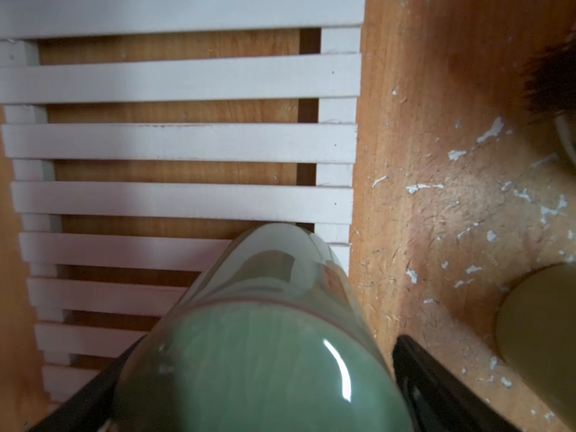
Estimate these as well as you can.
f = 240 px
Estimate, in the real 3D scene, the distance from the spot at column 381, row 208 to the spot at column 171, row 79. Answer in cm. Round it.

14 centimetres or so.

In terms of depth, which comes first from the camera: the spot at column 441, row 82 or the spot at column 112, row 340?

Pretty sure it's the spot at column 441, row 82.

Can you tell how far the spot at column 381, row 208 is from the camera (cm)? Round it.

The camera is 15 centimetres from the spot at column 381, row 208.

